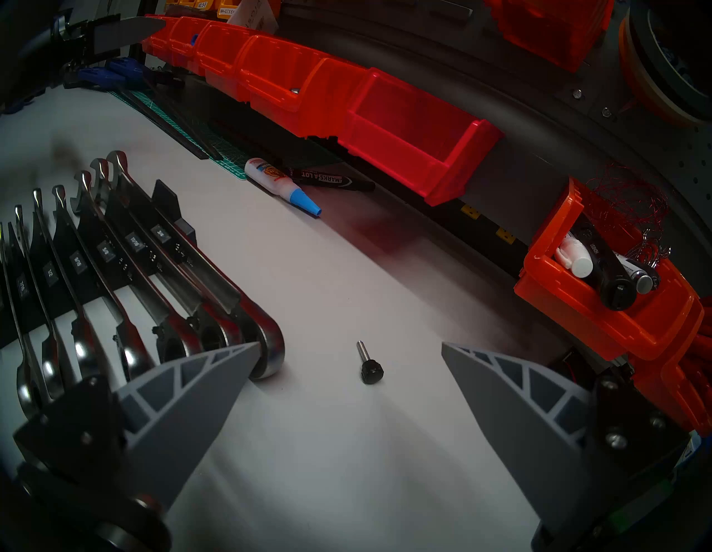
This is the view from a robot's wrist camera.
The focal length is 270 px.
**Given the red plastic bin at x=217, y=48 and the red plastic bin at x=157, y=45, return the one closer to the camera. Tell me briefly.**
That would be the red plastic bin at x=217, y=48.

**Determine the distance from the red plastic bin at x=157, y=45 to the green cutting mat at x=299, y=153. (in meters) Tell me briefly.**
Just about 0.293 m.

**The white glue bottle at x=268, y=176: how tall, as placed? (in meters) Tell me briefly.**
It stands 0.023 m high.

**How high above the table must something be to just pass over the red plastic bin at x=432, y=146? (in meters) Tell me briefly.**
It reaches 0.152 m.

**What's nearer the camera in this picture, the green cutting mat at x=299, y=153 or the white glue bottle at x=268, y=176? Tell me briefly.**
That's the white glue bottle.

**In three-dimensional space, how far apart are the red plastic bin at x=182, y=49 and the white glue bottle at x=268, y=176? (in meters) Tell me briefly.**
Approximately 0.221 m.

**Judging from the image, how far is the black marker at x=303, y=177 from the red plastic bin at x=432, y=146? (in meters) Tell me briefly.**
approx 0.167 m

